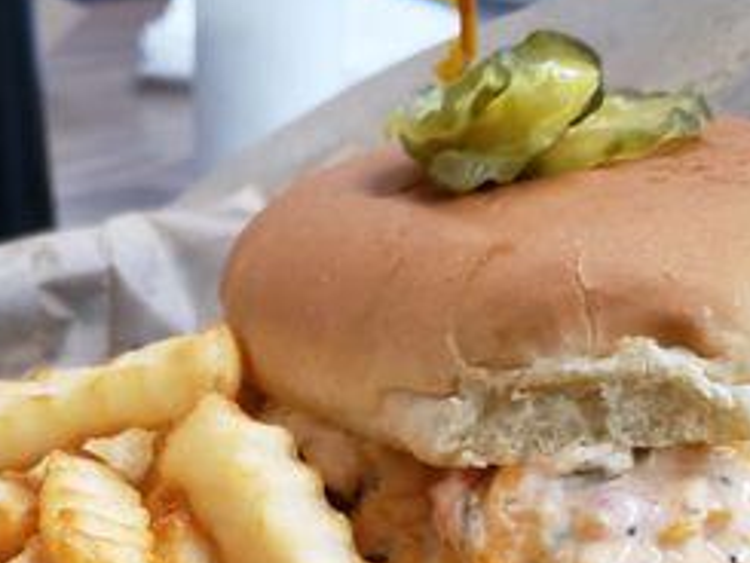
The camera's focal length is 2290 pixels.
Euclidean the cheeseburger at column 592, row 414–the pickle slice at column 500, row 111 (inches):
2.1
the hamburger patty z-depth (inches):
13.7
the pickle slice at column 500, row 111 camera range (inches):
14.7
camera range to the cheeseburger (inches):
14.2
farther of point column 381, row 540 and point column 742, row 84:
point column 742, row 84
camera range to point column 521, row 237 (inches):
14.3
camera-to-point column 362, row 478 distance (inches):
15.4
